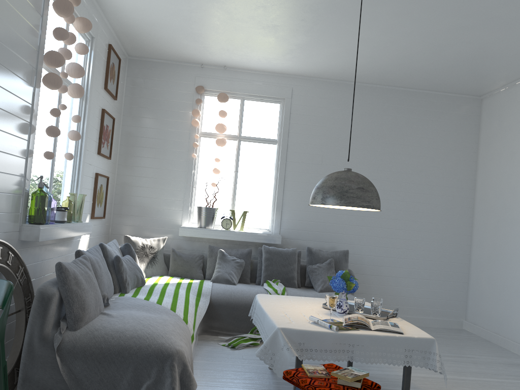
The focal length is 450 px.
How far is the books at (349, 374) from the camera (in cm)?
257.3
